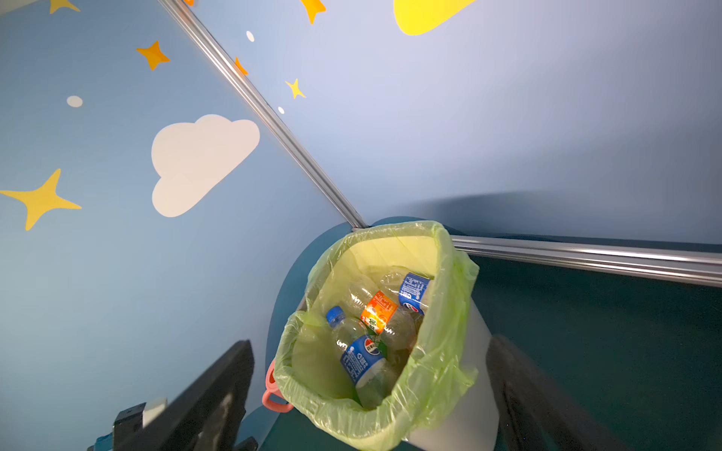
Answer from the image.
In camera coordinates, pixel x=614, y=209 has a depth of 38.3 centimeters.
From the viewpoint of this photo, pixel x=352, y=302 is 43.3 centimeters away.
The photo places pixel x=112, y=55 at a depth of 52.1 centimeters.
